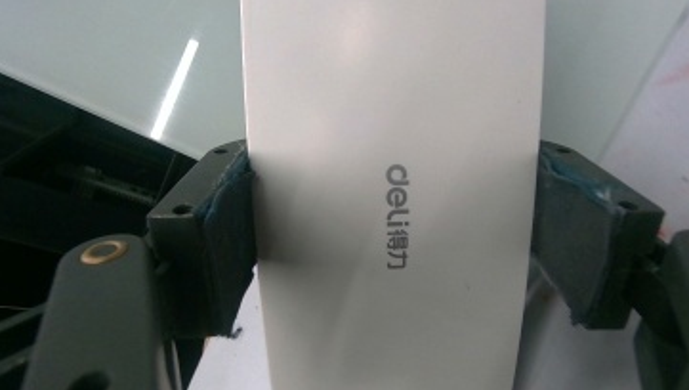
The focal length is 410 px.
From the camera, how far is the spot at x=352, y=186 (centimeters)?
9.9 cm or so.
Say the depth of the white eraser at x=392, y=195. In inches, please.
Around 3.9 in.
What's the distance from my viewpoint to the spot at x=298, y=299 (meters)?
Approximately 0.106 m.
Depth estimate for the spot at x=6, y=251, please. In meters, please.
Maybe 1.082 m.
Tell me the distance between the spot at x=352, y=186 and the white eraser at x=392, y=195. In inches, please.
approx 0.4 in
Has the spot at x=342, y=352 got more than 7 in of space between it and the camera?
No.
